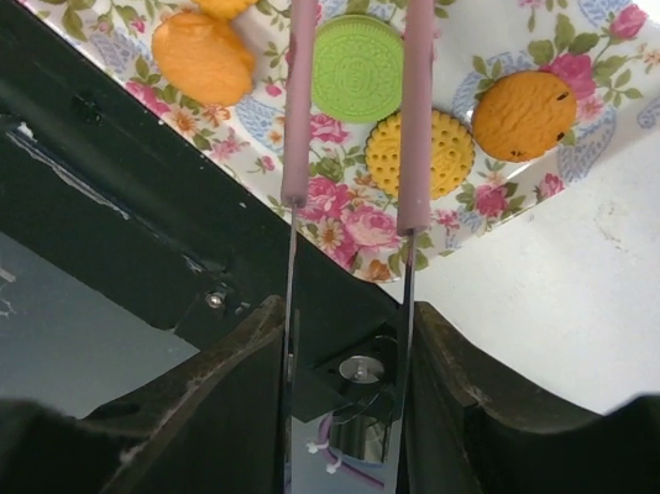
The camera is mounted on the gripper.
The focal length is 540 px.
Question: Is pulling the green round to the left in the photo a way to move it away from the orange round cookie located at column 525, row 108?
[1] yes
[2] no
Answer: 1

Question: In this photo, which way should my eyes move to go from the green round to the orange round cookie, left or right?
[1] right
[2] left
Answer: 1

